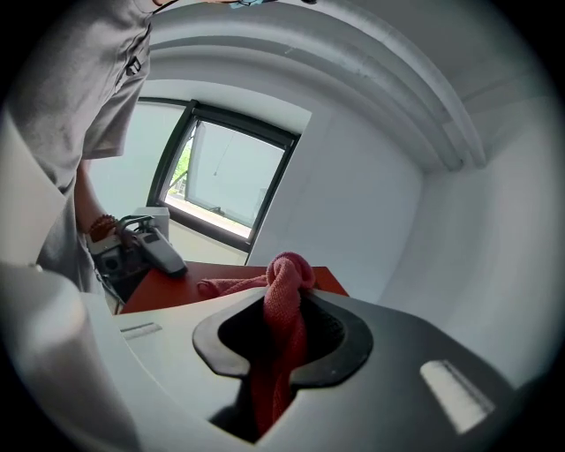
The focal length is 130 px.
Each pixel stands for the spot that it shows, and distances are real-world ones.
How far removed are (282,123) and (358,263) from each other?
1.090m

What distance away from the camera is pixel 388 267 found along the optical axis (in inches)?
32.72

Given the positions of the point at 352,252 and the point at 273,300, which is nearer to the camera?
the point at 273,300

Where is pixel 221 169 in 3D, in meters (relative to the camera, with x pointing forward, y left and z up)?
(1.060, 0.541, 0.490)

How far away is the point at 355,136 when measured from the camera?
678 mm

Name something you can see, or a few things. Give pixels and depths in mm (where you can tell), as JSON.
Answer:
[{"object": "red cover", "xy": [190, 285], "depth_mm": 118}, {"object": "pink cloth", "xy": [281, 310]}, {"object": "window", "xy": [222, 181]}]

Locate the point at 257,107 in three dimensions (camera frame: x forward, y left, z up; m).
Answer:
(0.702, 0.168, 0.774)

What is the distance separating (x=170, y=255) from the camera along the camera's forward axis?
12.7 centimetres

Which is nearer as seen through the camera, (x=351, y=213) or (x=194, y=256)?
(x=351, y=213)

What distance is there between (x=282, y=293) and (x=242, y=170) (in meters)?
1.156

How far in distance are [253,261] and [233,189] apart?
731 millimetres

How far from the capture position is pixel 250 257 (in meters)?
0.702

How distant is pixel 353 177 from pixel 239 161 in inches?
34.61

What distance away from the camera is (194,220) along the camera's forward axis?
89.4cm

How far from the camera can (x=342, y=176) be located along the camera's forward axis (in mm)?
702

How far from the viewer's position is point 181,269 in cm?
12.4

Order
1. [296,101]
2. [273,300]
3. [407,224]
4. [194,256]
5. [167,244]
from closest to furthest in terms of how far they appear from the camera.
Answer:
[273,300] → [167,244] → [296,101] → [407,224] → [194,256]

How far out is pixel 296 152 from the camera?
643 millimetres
